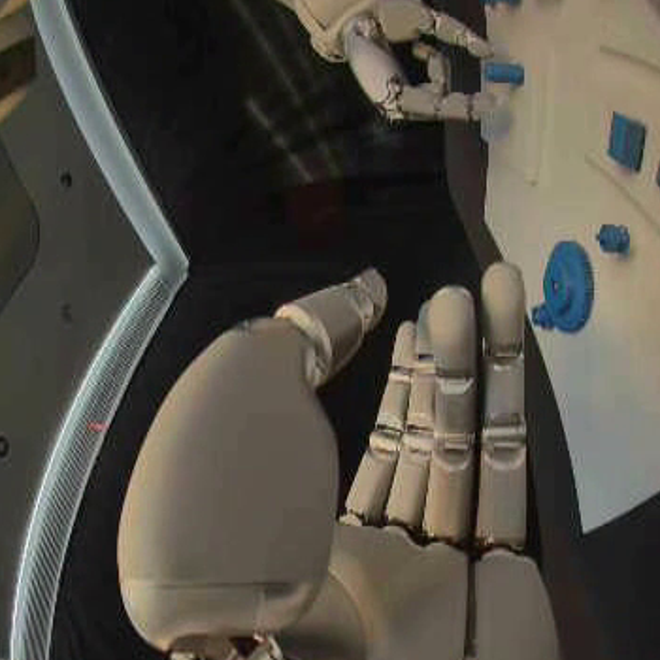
closer to camera (the spot at [110, 329] vs the spot at [157, 312])	The spot at [110, 329].
closer to camera (the spot at [155, 249] vs the spot at [117, 336])	The spot at [117, 336].
closer to camera (the spot at [547, 336] vs the spot at [140, 351])	The spot at [547, 336].
depth of the spot at [527, 138]	0.19 metres.
true distance the spot at [140, 351] to the spot at [117, 336]	0.19 metres.
direct distance the spot at [527, 138]–the spot at [547, 336]	0.16 metres.
Euclidean the spot at [155, 249]–the spot at [157, 312]	0.39 metres.
